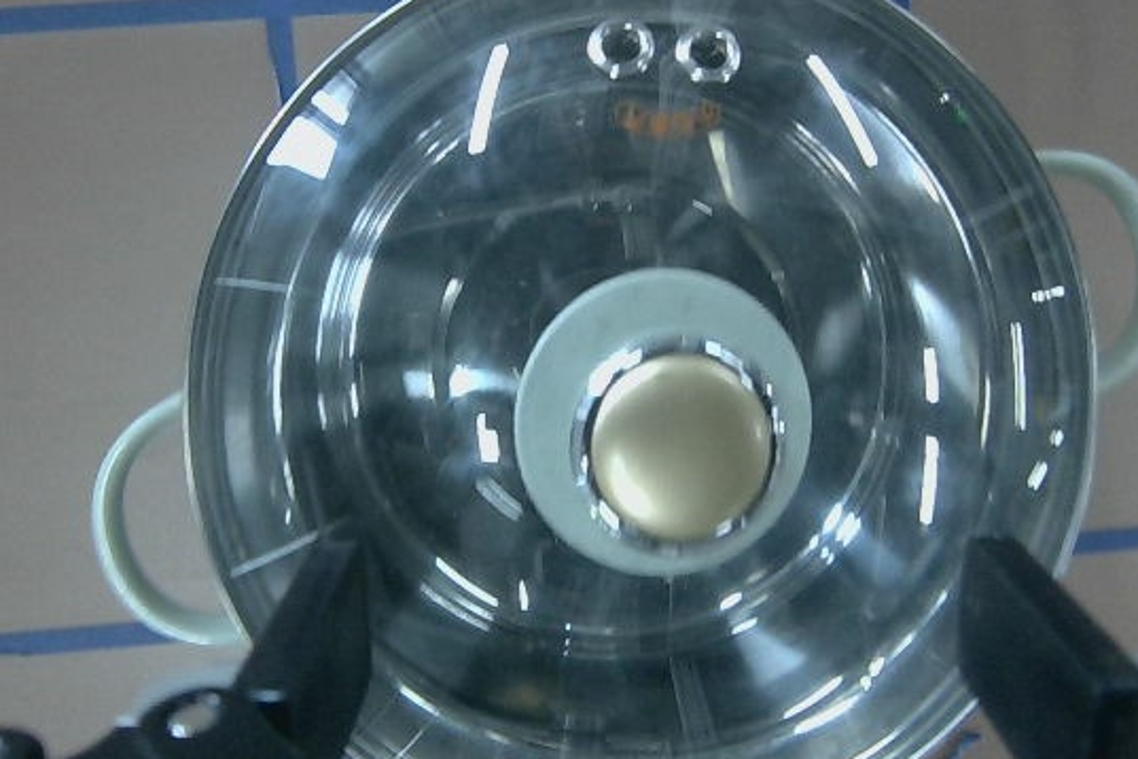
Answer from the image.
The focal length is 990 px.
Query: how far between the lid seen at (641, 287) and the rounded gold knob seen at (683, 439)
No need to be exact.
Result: 34 mm.
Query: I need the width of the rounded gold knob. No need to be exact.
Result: 38 mm.
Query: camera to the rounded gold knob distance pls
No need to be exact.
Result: 202 mm.
